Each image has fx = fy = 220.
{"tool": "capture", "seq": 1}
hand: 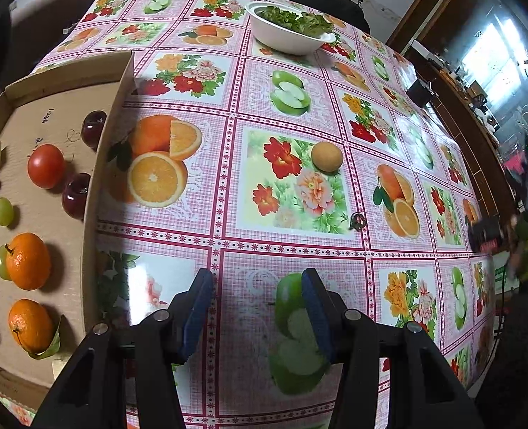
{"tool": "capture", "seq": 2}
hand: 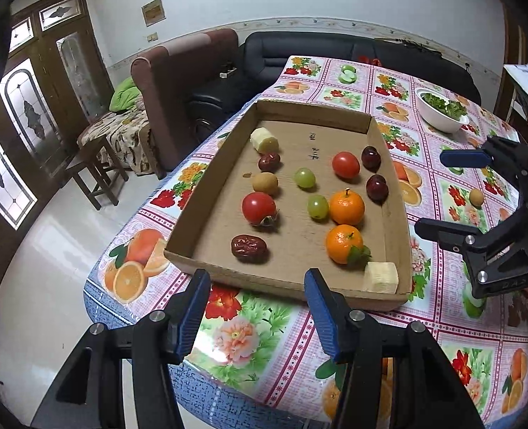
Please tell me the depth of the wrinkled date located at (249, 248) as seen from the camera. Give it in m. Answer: approx. 0.186 meters
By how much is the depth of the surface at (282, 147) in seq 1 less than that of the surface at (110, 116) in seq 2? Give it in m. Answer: 1.612 meters
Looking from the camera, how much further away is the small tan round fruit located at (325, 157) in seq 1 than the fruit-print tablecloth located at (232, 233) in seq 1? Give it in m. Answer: approx. 0.028 meters
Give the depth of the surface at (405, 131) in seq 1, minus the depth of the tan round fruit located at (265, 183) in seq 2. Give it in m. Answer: 0.051 meters
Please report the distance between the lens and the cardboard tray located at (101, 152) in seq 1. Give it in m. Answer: approx. 0.105 meters
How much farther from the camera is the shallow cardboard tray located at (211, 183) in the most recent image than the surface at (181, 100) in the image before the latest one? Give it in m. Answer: 0.062 meters
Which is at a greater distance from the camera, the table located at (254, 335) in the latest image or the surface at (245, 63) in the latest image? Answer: the surface at (245, 63) in the latest image
